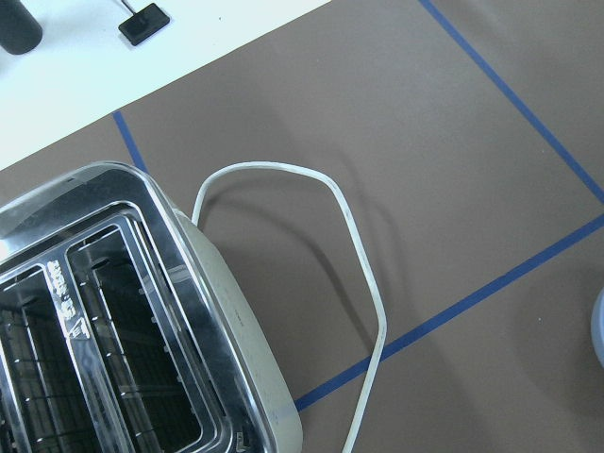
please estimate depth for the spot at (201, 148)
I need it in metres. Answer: 0.506 meters
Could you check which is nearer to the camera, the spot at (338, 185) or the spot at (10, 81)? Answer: the spot at (338, 185)
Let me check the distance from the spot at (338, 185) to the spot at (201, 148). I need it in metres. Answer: 0.165 meters
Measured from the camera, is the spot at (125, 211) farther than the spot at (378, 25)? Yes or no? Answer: no
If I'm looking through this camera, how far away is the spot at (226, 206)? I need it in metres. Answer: 0.479 meters
